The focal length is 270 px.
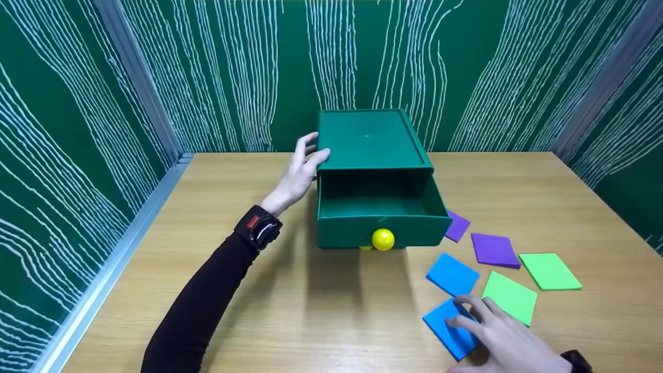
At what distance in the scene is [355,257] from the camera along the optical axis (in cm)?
56.7

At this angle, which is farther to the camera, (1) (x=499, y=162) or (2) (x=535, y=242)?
(1) (x=499, y=162)

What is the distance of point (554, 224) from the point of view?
0.623 metres

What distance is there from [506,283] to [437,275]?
0.125m

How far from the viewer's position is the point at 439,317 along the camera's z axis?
0.474 m

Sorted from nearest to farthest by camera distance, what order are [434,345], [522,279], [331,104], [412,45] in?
[434,345] → [522,279] → [412,45] → [331,104]

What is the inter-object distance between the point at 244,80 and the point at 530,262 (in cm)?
78.4

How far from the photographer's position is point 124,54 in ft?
2.215

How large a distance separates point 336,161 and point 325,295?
0.824 feet

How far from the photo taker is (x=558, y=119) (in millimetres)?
794

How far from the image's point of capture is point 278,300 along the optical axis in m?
0.504

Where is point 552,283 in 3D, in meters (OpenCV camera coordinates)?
(0.440, 0.177, 0.514)

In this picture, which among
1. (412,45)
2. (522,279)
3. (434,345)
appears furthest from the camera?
(412,45)

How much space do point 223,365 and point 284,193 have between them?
0.285 m

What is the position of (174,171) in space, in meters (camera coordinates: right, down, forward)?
(-0.445, -0.053, 0.842)

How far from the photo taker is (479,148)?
0.862 meters

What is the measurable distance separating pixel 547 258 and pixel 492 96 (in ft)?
1.442

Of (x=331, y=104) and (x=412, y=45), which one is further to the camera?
(x=331, y=104)

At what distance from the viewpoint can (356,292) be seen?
51.3 cm

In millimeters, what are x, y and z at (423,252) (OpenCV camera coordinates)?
(222, 134, 577)

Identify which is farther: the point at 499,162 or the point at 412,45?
the point at 499,162

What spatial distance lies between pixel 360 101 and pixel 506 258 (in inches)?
20.06

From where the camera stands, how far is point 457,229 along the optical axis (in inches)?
24.21
